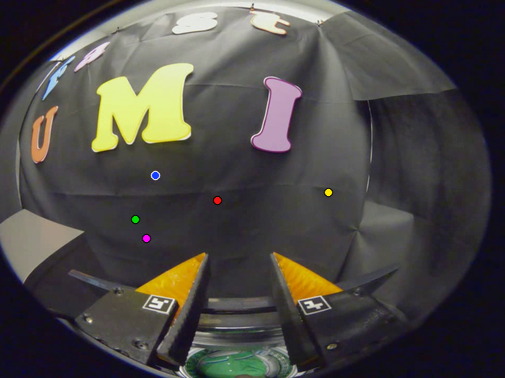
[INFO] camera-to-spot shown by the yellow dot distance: 21.3 in.
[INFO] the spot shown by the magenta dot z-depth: 19.7 in.
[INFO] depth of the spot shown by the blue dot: 17.7 in.
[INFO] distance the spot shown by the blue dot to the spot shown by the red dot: 8.5 in.
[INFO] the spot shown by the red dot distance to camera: 20.6 in.
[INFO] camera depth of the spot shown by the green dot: 18.7 in.
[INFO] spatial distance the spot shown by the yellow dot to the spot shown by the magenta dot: 26.3 in.
